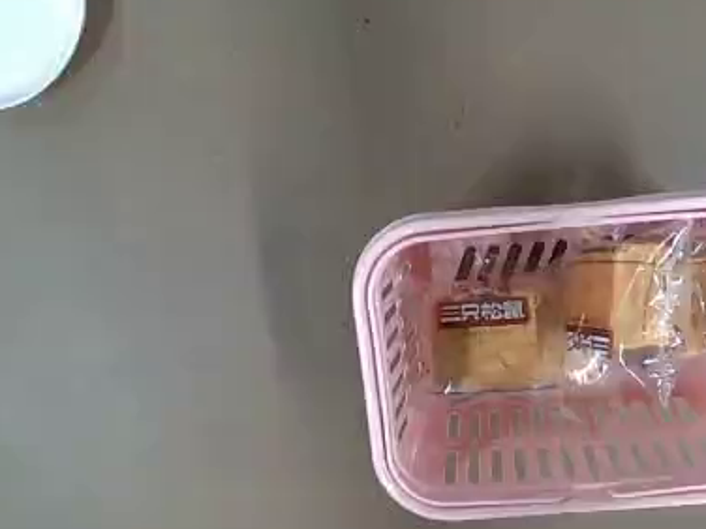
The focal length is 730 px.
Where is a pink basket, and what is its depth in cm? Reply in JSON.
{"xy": [492, 453], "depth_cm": 53.1}
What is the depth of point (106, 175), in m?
0.582
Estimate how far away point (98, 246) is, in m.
0.597
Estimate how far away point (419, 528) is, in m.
0.653
